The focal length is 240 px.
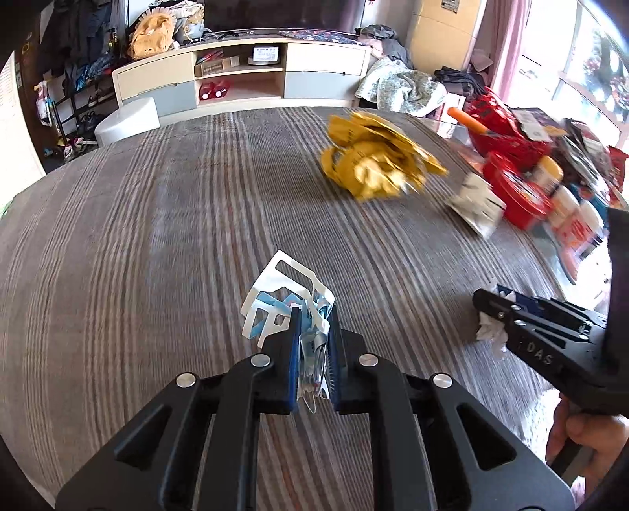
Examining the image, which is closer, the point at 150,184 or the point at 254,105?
the point at 150,184

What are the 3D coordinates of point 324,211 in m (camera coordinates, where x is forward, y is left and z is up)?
(0.226, -0.009, 0.039)

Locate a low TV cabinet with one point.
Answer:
(244, 75)

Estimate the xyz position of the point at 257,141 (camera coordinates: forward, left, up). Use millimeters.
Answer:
(292, 76, 149)

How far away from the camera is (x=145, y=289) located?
0.516ft

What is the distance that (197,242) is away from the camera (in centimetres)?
18.9

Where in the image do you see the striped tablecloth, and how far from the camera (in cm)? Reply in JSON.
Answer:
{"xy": [177, 220], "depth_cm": 20.0}

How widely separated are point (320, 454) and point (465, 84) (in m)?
1.836

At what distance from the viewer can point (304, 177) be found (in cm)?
25.2

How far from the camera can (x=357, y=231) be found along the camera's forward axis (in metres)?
0.215

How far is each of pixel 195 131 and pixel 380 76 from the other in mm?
1420

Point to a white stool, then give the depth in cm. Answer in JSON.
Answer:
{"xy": [126, 120], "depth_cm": 70.3}

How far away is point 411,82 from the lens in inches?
47.42

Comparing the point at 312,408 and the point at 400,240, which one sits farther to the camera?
the point at 400,240

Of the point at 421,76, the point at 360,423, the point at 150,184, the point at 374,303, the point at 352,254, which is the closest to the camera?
the point at 360,423

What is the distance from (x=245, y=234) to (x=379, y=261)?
11.5cm

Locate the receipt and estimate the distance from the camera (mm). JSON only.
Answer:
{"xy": [491, 334], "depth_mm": 154}

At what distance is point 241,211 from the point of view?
0.702 ft

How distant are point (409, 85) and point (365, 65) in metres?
0.324

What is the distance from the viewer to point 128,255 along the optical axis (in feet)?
0.565

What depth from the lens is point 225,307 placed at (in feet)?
0.526
